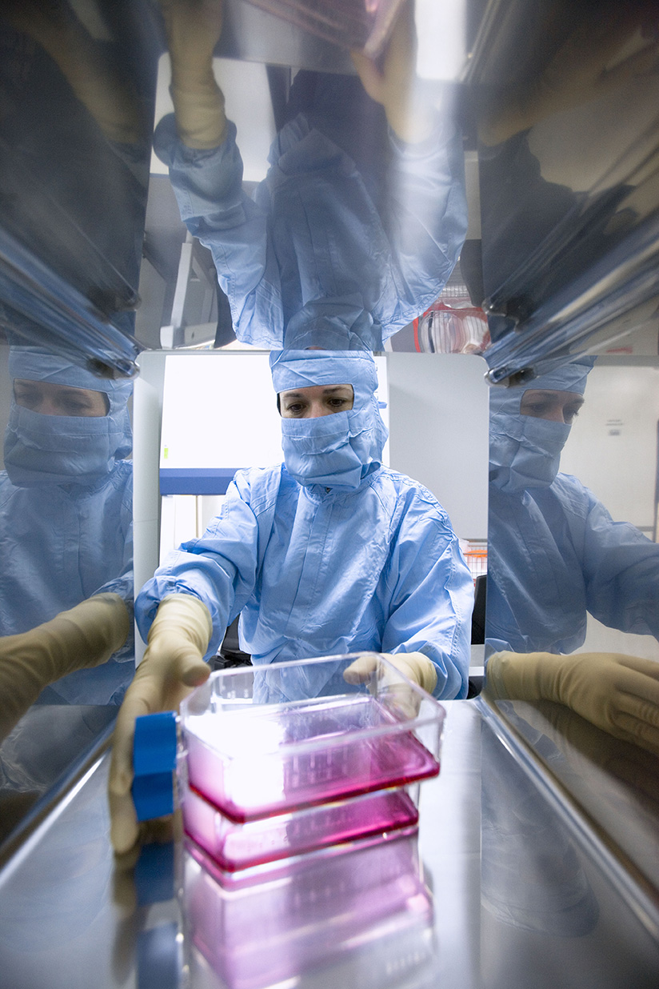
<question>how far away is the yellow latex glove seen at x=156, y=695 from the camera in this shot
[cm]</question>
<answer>51.7 centimeters</answer>
